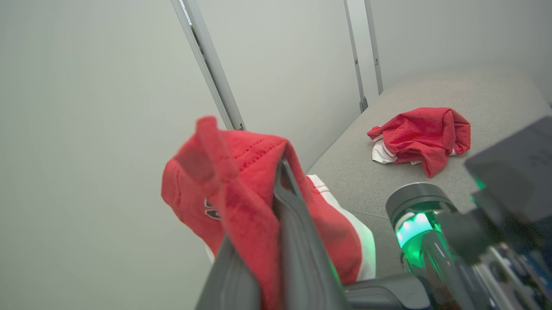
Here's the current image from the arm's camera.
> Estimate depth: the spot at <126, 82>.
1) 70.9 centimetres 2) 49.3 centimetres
2) 49.3 centimetres
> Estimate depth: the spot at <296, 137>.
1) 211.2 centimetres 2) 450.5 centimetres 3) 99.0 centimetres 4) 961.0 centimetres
3) 99.0 centimetres
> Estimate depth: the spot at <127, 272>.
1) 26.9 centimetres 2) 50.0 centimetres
2) 50.0 centimetres
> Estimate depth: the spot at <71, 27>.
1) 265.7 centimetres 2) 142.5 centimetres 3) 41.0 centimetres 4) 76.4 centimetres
3) 41.0 centimetres
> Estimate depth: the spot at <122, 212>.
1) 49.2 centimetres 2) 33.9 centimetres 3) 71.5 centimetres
1) 49.2 centimetres
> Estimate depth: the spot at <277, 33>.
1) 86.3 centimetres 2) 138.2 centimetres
1) 86.3 centimetres
